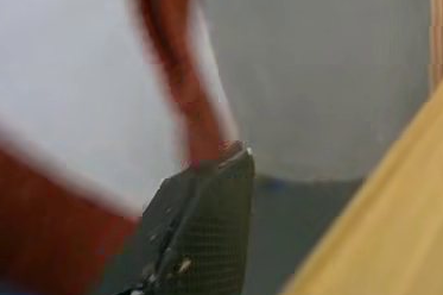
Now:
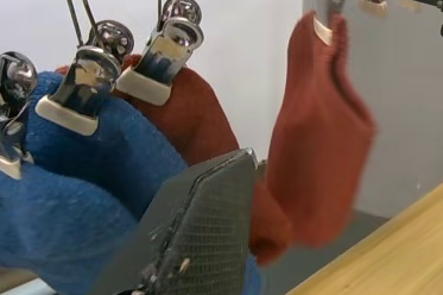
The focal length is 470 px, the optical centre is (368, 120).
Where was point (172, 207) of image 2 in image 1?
on the gripper
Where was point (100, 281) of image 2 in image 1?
on the gripper
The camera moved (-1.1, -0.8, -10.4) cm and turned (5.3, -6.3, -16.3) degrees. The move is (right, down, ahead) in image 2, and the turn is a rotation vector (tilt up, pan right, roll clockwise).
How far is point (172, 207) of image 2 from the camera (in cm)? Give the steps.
In image 1: it moves with the camera, so can't triangulate
Depth by eye: about 7.5 cm
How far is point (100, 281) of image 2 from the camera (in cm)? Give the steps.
In image 1: it moves with the camera, so can't triangulate
Depth by eye: about 6.3 cm
